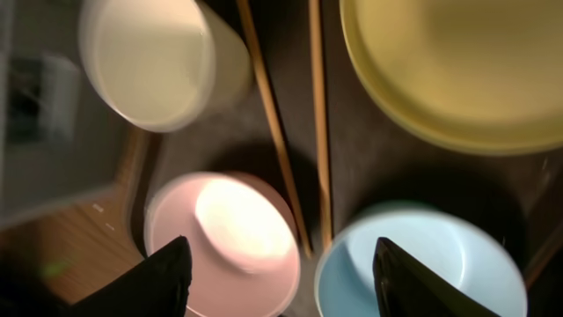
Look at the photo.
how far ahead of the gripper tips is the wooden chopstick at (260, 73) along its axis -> around 14.9cm
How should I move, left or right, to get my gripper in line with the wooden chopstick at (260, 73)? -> left
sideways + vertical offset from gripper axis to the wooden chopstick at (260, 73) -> left by 1.5cm, up by 3.9cm
